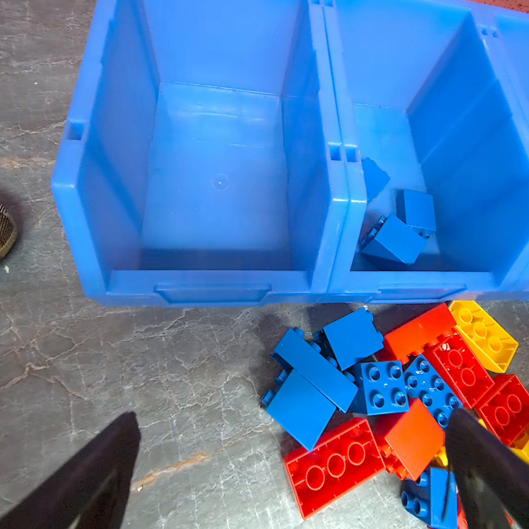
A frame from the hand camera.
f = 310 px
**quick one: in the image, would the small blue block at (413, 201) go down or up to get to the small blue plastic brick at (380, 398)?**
down

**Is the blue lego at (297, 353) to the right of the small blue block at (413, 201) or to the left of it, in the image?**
left

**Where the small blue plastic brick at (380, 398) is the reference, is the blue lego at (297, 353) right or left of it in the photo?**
left

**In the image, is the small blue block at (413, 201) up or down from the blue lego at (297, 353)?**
up

